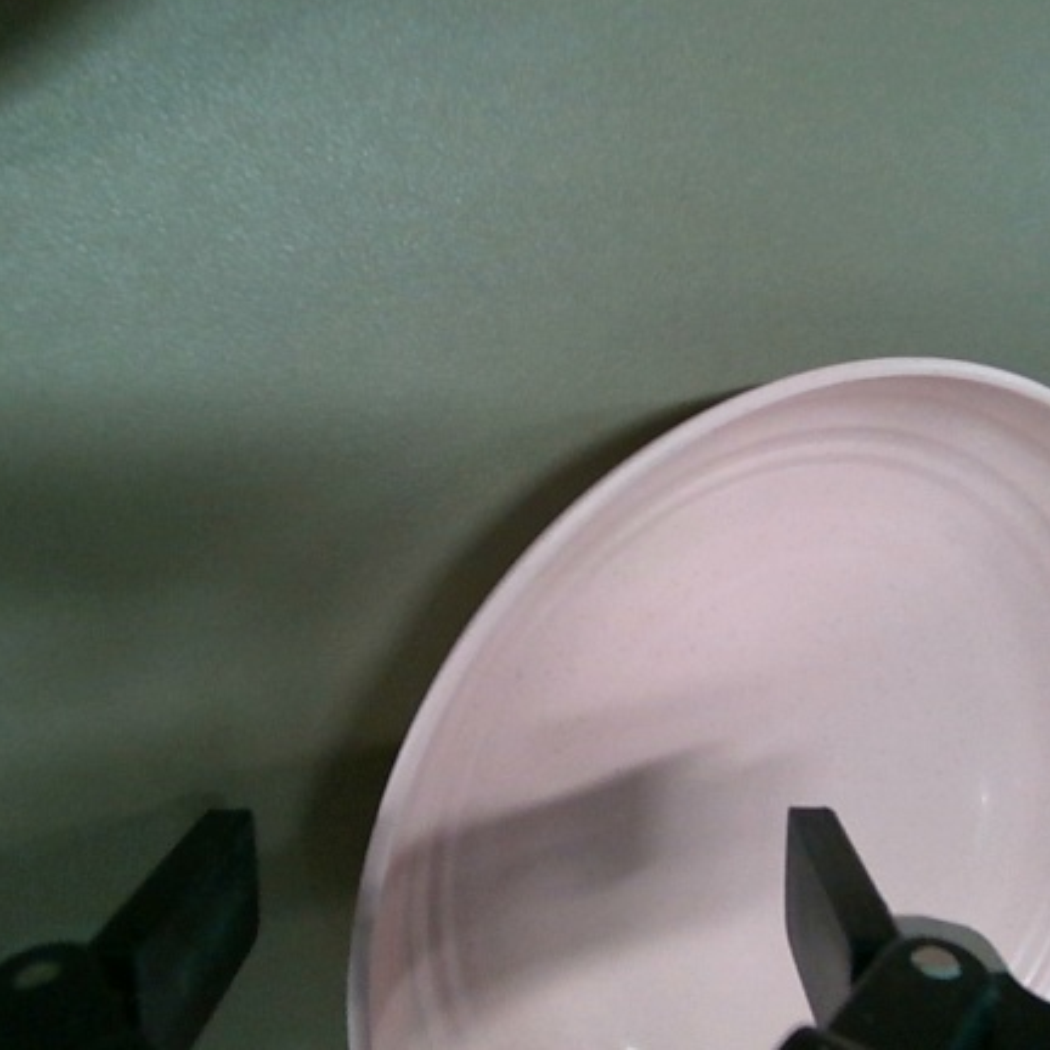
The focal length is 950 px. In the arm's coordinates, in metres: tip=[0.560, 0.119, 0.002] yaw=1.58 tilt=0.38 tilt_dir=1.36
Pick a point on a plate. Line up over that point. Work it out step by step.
Plate: pixel (895, 594)
Going straight down, the gripper lands at: (507, 810)
Error right in the image ≈ 0.086 m
Error up in the image ≈ 0.029 m
Image right, in the arm's axes = (cos(yaw), sin(yaw)) = (cos(1.58), sin(1.58)) = (-0.009, 1.000)
Image up, in the arm's axes = (-sin(yaw), cos(yaw)) = (-1.000, -0.009)
Move = error right × image right + error up × image up = 0.086 × (-0.009, 1.000) + 0.029 × (-1.000, -0.009) = (-0.030, 0.086) m
Target = tip + move = (0.560, 0.119) + (-0.030, 0.086) = (0.530, 0.205) m
Distance to move = √((-0.030)² + 0.086²) = 0.091 m
Lined up before moving (within 0.02 m)? 0.091 ≥ 0.02, so no
